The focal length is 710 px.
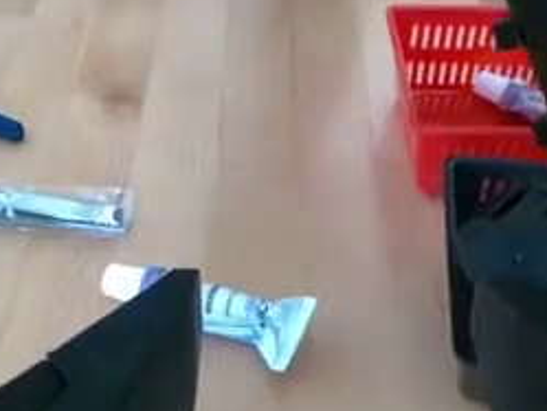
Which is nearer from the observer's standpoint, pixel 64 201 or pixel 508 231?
pixel 508 231

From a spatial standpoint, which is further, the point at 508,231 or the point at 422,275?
the point at 422,275

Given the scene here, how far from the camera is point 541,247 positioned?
0.705ft

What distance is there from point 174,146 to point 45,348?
14.4cm

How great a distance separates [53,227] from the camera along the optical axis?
0.371 meters

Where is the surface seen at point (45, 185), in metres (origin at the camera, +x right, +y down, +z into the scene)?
(-0.126, -0.011, 0.394)

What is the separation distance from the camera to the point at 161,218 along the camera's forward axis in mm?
379

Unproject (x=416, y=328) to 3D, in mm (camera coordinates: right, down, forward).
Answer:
(67, 58, 336)

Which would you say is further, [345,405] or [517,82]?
[517,82]

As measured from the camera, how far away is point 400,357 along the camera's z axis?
325 mm

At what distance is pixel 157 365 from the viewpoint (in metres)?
0.079

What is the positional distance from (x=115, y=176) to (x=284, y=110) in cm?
11.2

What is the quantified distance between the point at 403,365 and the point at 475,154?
0.114 metres

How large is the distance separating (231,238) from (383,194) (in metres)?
0.089

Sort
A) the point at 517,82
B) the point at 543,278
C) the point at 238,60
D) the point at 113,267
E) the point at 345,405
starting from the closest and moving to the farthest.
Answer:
the point at 543,278
the point at 345,405
the point at 113,267
the point at 517,82
the point at 238,60

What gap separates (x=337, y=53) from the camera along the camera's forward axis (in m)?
0.484

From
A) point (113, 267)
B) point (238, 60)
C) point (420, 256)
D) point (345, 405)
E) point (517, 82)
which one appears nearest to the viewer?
point (345, 405)

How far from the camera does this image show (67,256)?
1.183 ft

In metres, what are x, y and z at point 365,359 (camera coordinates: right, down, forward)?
(0.042, 0.069, 0.325)

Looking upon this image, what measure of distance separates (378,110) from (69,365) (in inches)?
15.25

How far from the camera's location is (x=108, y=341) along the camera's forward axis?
79 mm

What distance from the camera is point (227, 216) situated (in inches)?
15.02

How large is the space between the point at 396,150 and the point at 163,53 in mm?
173
